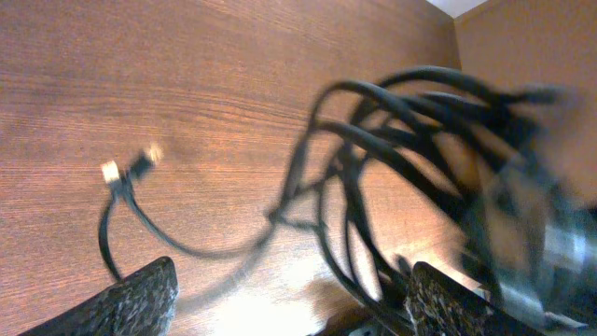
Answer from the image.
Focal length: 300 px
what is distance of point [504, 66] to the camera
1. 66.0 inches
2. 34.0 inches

2. 34.0 inches

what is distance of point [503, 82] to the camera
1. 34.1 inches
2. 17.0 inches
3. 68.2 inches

1. 34.1 inches

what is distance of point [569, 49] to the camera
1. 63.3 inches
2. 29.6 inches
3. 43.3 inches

2. 29.6 inches

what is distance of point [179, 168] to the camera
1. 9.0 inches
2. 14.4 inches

2. 14.4 inches

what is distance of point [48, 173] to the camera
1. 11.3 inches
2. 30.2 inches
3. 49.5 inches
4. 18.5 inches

1. 11.3 inches

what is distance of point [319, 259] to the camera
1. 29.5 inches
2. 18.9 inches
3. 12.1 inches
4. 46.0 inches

2. 18.9 inches

